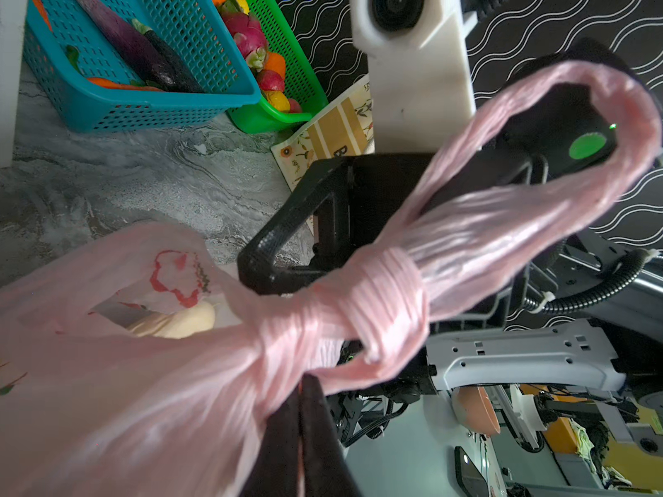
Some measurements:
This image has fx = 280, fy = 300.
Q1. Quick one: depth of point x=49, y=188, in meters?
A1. 0.242 m or so.

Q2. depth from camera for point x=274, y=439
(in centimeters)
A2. I'd say 6.7 cm.

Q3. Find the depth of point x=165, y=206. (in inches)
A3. 13.1 in from the camera.

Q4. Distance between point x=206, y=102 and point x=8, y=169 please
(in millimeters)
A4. Somewhere around 195 mm.

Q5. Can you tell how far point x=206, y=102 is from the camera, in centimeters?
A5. Roughly 30.5 cm.

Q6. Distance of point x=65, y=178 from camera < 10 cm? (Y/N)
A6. N

